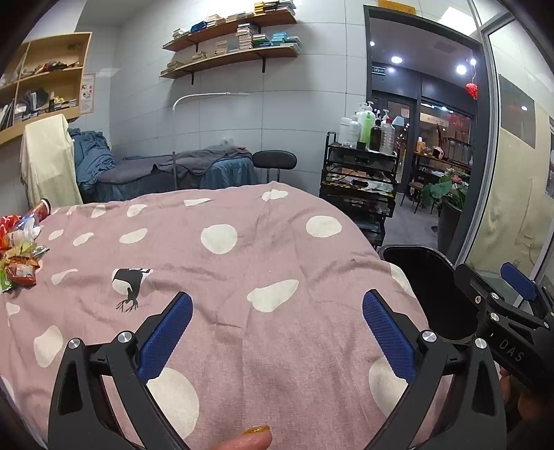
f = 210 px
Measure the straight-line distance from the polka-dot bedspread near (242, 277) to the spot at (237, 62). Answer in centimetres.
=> 169
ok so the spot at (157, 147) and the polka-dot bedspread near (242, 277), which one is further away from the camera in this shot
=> spot at (157, 147)
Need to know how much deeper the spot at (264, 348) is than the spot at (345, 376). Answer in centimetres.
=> 3
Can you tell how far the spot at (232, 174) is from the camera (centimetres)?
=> 118
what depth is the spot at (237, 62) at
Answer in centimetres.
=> 125
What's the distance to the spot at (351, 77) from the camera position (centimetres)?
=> 107
